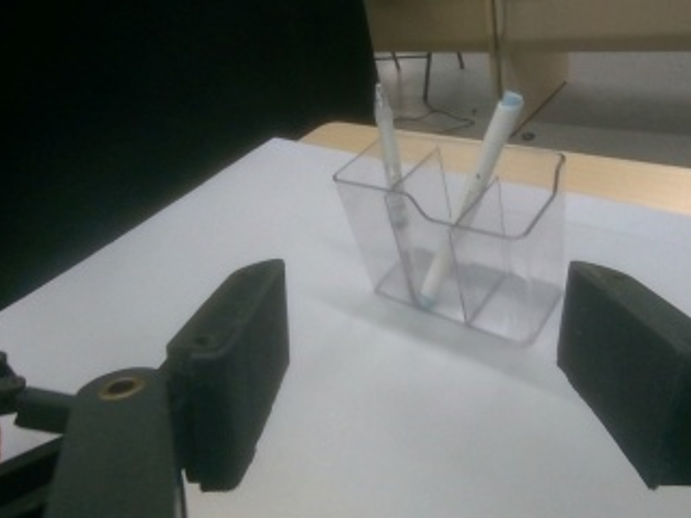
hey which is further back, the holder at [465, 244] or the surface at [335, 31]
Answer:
surface at [335, 31]
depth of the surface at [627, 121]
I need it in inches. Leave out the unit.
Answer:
66.7
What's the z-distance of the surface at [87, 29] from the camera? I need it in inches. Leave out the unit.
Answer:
43.8
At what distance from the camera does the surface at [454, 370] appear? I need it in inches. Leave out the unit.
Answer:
11.2
